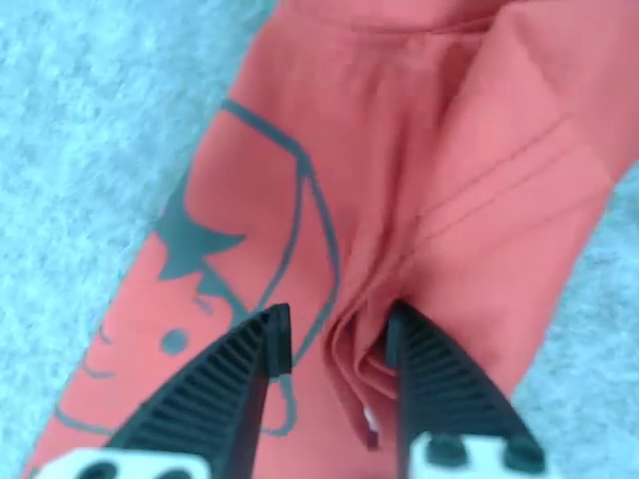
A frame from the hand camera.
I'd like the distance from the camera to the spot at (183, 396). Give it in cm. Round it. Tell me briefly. 9 centimeters from the camera.
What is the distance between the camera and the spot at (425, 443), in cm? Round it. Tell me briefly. 8 centimeters, roughly.
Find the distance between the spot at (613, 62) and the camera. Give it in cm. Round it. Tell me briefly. About 11 centimeters.
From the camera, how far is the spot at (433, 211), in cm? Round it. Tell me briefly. Estimated at 12 centimeters.
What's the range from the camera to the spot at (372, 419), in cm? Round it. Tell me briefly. 14 centimeters, roughly.
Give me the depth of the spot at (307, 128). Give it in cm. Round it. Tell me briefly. The spot at (307, 128) sits about 14 centimeters away.
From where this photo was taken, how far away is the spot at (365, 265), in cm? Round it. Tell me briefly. Maybe 13 centimeters.
